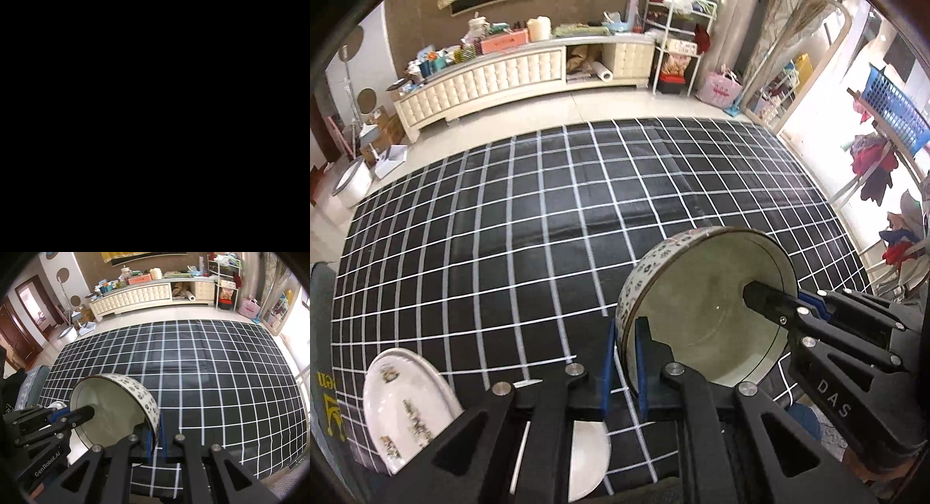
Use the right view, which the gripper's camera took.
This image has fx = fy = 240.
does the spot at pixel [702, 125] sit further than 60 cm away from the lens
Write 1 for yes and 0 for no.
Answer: 0
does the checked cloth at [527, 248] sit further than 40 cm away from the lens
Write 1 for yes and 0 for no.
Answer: 0
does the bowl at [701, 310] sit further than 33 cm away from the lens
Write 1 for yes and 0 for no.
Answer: 0
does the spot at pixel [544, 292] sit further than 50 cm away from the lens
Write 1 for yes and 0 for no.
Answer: 0
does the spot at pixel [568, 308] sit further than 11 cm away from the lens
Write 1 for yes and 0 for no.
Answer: 1
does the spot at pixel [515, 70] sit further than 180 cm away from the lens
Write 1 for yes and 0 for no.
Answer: 0
